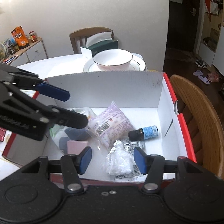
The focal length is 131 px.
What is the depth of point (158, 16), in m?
0.837
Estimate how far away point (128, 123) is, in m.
0.263
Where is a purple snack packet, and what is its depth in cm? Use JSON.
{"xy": [110, 124], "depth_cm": 24.3}
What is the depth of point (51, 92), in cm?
18.0
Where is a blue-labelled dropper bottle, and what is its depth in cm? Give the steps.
Pixel: (143, 132)
Edges: (128, 137), (158, 130)
Size in the image = √((158 - 128)² + (137 - 130)²) = 31 px
True size ≈ 6.4 cm
Depth = focal length × true size / size in the image = 131 × 6.4 / 31 = 27.0 cm
